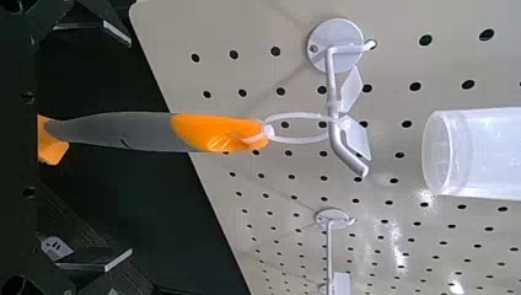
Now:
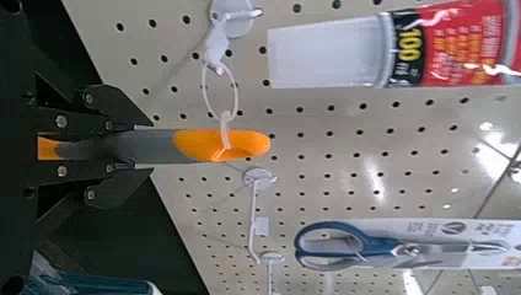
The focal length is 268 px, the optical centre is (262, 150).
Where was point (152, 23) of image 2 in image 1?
[234, 55]
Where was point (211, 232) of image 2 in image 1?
[270, 260]
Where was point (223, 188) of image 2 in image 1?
[289, 223]
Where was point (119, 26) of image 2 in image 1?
[195, 57]
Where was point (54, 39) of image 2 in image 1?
[122, 66]
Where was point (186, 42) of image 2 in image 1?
[271, 75]
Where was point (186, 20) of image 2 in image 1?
[274, 51]
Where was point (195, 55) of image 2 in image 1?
[280, 91]
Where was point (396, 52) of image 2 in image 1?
out of view
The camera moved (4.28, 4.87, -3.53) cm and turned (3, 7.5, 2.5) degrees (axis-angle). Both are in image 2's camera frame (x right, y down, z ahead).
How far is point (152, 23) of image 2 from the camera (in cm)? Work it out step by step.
Same point in image 1: (234, 55)
Lens distortion: small
Without the rotation = (234, 55) rotated by (-3, -7.5, -2.5) degrees = (195, 71)
Disparity in y = 71 - 23 = 48 px
Pixels from centre = 71 - 150 = -79 px
Depth = (focal length · move down - pixels from centre · move ahead) / disparity = (268 · 4.87 - (-79) · (-3.53)) / 48 = (1305.16 - 278.87) / 48 = 1026.29 / 48 = 21.4 cm
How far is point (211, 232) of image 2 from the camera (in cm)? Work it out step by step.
Same point in image 1: (270, 260)
Lens distortion: small
Without the rotation = (270, 260) rotated by (-3, -7.5, -2.5) degrees = (240, 278)
Disparity in y = 278 - 232 = 46 px
Pixels from centre = 278 - 150 = 128 px
Depth = (focal length · move down - pixels from centre · move ahead) / disparity = (268 · 4.87 - 128 · (-3.53)) / 46 = (1305.16 - (-451.84)) / 46 = 1757 / 46 = 38.2 cm
